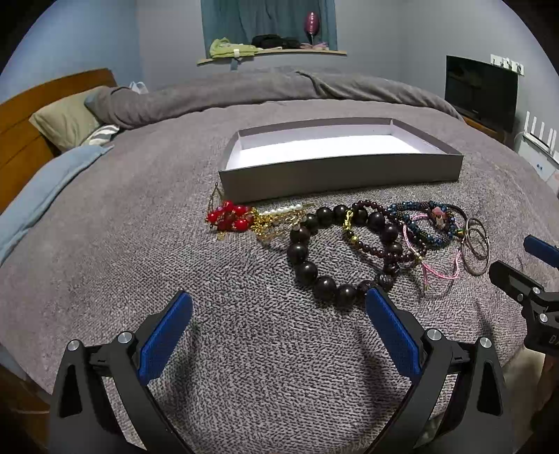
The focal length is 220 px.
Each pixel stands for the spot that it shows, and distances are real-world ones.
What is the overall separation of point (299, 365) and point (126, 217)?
0.24 m

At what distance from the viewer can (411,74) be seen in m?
1.58

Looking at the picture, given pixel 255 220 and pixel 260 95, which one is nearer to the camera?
pixel 255 220

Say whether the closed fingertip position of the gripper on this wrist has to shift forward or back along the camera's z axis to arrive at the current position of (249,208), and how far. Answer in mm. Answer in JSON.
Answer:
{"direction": "forward", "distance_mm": 52}

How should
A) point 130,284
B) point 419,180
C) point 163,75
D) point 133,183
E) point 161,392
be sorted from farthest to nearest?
point 163,75
point 133,183
point 419,180
point 130,284
point 161,392

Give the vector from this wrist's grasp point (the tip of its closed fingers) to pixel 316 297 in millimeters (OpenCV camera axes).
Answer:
(24, 7, 1)

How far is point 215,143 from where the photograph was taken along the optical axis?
1.259 feet

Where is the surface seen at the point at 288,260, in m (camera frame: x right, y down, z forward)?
(0.006, 0.020, 0.145)

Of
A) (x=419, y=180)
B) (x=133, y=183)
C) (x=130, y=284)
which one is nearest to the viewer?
(x=130, y=284)

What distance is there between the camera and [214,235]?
0.17m

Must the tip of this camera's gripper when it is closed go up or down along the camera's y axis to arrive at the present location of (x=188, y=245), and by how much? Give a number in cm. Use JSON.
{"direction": "up", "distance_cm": 2.3}

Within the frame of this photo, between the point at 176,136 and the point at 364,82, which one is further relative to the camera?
the point at 364,82

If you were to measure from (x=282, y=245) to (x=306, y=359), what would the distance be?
0.08m

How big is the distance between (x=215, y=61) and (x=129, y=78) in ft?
3.00

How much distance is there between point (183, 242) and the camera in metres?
0.16

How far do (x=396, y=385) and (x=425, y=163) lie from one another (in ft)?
0.70

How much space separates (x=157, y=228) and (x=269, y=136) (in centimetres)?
24.5

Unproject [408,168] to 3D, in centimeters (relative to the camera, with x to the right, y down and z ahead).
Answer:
(13.6, -6.6, 19.1)

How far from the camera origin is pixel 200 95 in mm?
727

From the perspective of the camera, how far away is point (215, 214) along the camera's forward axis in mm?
166

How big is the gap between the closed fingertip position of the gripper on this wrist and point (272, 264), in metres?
0.02

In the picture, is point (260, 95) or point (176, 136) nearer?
point (176, 136)

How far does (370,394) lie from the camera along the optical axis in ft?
0.29

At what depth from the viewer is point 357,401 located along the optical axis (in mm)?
88

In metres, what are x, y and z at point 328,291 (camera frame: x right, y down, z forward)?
(0.030, 0.037, 0.126)

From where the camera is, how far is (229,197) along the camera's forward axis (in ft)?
0.65

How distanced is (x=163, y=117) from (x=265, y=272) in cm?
94.4
